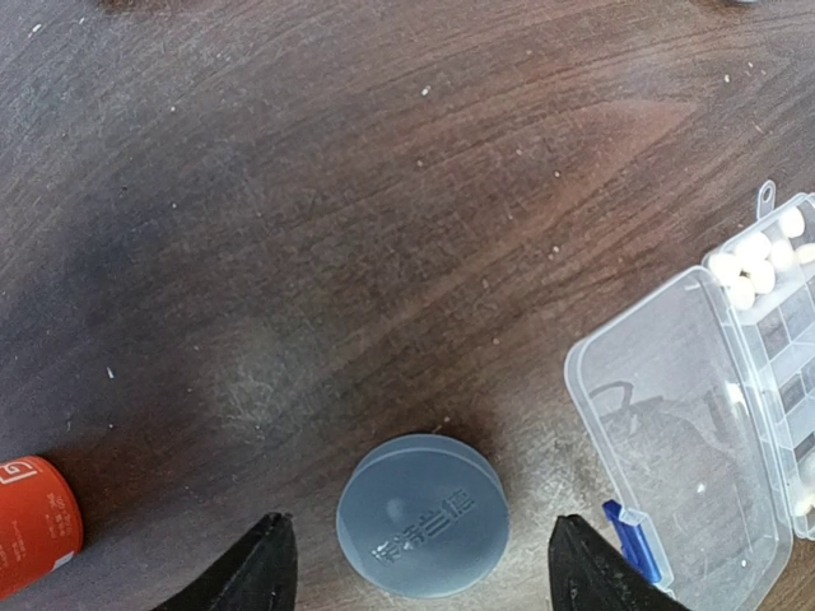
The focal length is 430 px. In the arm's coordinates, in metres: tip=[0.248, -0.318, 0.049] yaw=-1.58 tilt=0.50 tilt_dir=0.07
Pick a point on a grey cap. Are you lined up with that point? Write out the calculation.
Grey cap: pixel (423, 514)
Going straight down, the gripper lands at: (426, 510)
Gap right in the picture ≈ -0.001 m
Gap up in the picture ≈ -0.002 m
Picture right, in the arm's axes = (cos(yaw), sin(yaw)) = (cos(-1.58), sin(-1.58)) = (-0.009, -1.000)
Picture up, in the arm's axes = (-sin(yaw), cos(yaw)) = (1.000, -0.009)
Move = gap right × picture right + gap up × picture up = -0.001 × (-0.009, -1.000) + (-0.002) × (1.000, -0.009) = (-0.002, 0.001) m
Goal = tip + move = (0.248, -0.318) + (-0.002, 0.001) = (0.246, -0.317) m
Distance to move = √((-0.002)² + 0.001²) = 0.002 m
Lined up (within 0.02 m)? 0.002 < 0.02, so yes
